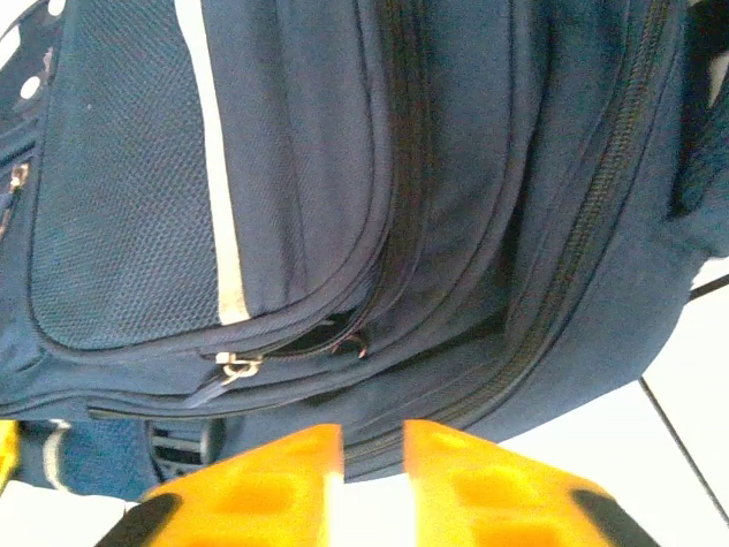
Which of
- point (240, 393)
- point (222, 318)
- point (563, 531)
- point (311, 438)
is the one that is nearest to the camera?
point (563, 531)

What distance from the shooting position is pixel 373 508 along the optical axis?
0.208 meters

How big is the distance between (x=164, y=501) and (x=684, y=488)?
17.5 cm

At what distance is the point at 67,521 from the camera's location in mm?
308

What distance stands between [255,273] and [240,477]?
69 millimetres

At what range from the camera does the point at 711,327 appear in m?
0.162

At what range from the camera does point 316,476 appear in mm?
68

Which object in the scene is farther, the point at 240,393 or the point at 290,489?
the point at 240,393

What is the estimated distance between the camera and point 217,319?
130 millimetres

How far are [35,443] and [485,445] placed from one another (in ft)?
0.915

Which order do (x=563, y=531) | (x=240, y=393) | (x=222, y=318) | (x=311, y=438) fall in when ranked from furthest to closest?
1. (x=240, y=393)
2. (x=222, y=318)
3. (x=311, y=438)
4. (x=563, y=531)

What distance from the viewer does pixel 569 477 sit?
0.217 feet

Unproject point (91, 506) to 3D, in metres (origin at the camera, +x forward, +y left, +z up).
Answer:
(0.297, 0.182, -0.155)

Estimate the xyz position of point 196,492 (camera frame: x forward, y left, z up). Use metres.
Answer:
(0.064, 0.024, -0.031)

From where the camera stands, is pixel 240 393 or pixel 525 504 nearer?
pixel 525 504

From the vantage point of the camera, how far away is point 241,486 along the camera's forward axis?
6.9 cm

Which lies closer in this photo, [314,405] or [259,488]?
[259,488]

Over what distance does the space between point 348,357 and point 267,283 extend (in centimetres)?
4.4

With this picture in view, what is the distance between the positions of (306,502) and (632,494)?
6.12 inches

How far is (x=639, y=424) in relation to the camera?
16.7cm

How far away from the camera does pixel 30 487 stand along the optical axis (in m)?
0.335

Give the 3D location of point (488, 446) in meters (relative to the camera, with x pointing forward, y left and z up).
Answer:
(0.076, -0.021, -0.029)
